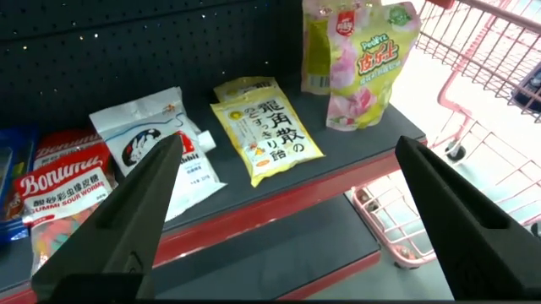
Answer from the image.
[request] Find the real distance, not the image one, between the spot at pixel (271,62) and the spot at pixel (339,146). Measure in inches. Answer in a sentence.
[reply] A straight line from the spot at pixel (271,62) to the spot at pixel (339,146) would be 9.8 in long.
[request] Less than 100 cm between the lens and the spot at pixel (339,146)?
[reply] Yes.
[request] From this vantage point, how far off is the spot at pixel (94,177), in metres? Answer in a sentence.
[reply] The spot at pixel (94,177) lies at roughly 0.384 m from the camera.
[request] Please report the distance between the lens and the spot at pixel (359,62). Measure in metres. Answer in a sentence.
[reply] The distance between the lens and the spot at pixel (359,62) is 0.432 m.
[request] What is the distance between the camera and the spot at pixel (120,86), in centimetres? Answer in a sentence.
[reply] The spot at pixel (120,86) appears at a camera distance of 50.7 cm.
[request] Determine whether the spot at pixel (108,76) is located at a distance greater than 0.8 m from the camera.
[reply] No.
